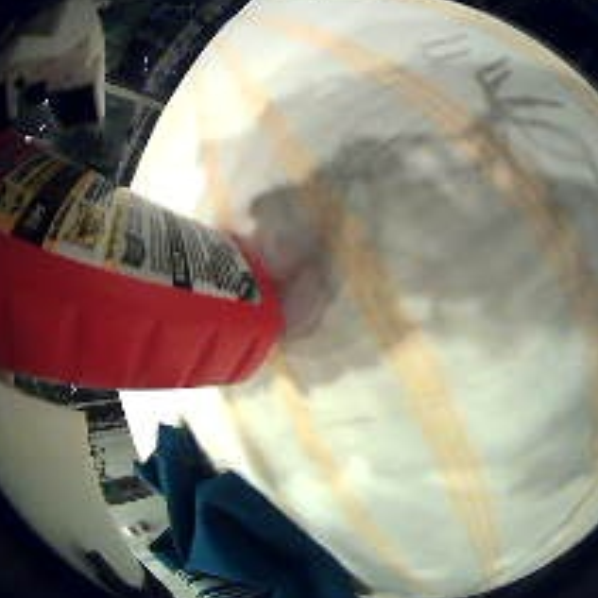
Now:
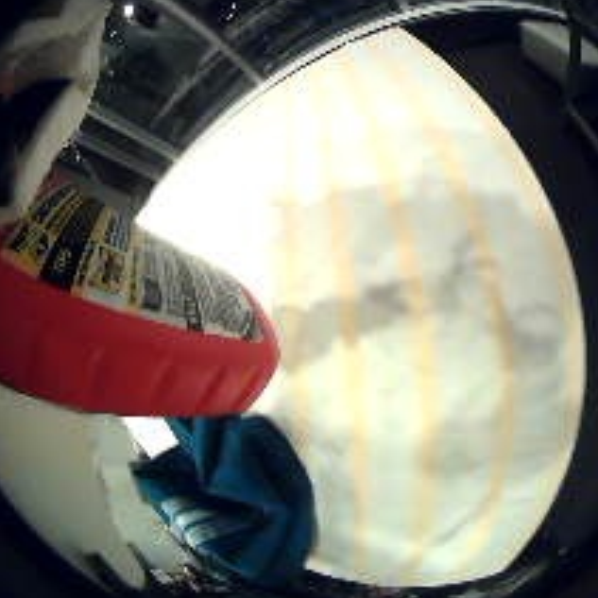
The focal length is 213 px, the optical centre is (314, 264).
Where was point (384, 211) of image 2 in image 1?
[265, 136]
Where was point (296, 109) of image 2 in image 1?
[183, 107]
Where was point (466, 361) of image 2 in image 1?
[506, 316]
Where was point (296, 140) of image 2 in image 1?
[182, 132]
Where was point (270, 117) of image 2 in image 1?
[166, 129]
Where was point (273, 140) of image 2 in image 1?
[168, 147]
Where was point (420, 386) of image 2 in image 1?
[425, 404]
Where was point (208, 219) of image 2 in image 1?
hidden
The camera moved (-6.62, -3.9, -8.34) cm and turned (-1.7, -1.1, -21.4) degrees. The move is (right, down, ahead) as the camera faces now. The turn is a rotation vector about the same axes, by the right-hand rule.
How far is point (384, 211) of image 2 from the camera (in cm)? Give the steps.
In image 1: (265, 136)
Lens distortion: too large to triangulate
Estimated depth ≈ 20.6 cm
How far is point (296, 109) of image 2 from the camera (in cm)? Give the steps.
In image 1: (183, 107)
Lens distortion: too large to triangulate
Estimated depth ≈ 34.0 cm
